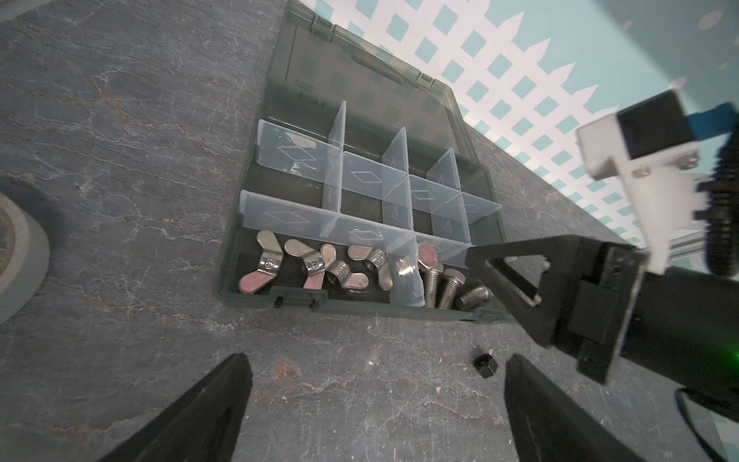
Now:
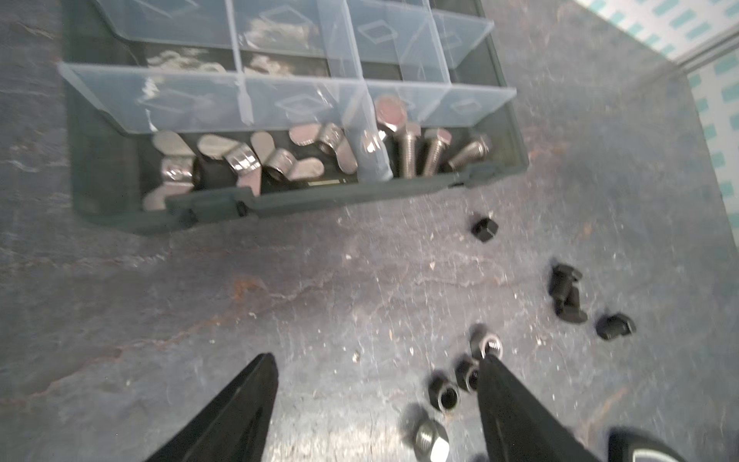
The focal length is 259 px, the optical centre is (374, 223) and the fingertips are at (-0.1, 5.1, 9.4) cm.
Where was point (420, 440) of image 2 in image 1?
out of view
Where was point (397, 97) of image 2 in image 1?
[432, 244]
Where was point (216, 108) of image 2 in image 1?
[308, 224]
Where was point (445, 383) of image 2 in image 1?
out of view
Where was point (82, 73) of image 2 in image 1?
[251, 196]
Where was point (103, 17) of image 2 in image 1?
[255, 154]
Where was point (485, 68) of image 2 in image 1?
[493, 229]
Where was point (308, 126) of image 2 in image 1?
[363, 247]
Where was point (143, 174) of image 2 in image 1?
[240, 257]
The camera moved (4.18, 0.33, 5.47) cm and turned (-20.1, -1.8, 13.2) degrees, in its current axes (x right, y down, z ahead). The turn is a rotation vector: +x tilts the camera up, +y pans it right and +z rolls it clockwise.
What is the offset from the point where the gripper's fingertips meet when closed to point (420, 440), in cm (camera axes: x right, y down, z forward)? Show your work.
In image 1: out of view, so can't triangulate
Estimated depth ≈ 18.6 cm
Right of the camera ≈ 3.3 cm
Down from the camera ≈ 14.6 cm
From the fingertips = (right, down, depth) - fingertips = (3.3, 14.6, 18.6) - (-0.1, 5.1, 9.4) = (3.4, 9.5, 9.2) cm
Is that point where the fingertips would close? no
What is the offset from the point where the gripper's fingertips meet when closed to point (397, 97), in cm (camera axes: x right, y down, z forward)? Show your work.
In image 1: (432, 244)
Lens distortion: small
Without the rotation = (432, 244) rotated by (20.1, 1.8, -13.2) degrees = (436, 136)
Parallax in x = 436 - 397 = 39 px
Pixels from centre = 436 - 374 = 62 px
Depth = (focal length · move right - pixels from centre · move ahead) / parallax = (259 · 4.18 - 62 · 5.47) / 39 = (1082.62 - 339.14) / 39 = 743.48 / 39 = 19.1 cm
Right of the camera ≈ 1.7 cm
Down from the camera ≈ -8.7 cm
From the fingertips = (right, down, depth) - fingertips = (1.7, -8.7, 19.1) - (-0.1, 5.1, 9.4) = (1.8, -13.8, 9.7) cm
Is that point where the fingertips would close? no
